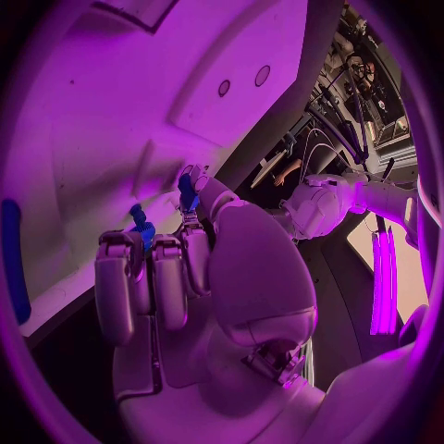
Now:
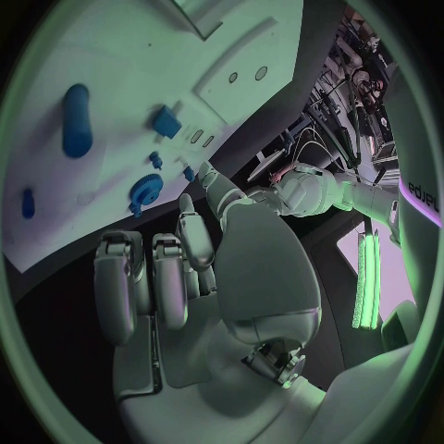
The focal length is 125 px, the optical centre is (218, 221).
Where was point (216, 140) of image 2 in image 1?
[212, 167]
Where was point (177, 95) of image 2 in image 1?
[143, 134]
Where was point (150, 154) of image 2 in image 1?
[130, 208]
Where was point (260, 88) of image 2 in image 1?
[261, 95]
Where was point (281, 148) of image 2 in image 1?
[283, 149]
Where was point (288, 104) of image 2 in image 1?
[290, 106]
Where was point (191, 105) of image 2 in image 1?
[168, 141]
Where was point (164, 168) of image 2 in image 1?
[153, 214]
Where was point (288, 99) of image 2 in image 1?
[290, 101]
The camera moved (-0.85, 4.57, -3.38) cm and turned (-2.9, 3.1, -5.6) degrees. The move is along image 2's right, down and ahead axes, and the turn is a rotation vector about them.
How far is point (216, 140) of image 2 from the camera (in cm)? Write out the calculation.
Same point in image 1: (212, 167)
Lens distortion: too large to triangulate
Estimated depth ≈ 21.7 cm
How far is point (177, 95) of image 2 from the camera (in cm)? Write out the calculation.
Same point in image 1: (143, 134)
Lens distortion: too large to triangulate
Estimated depth ≈ 9.8 cm
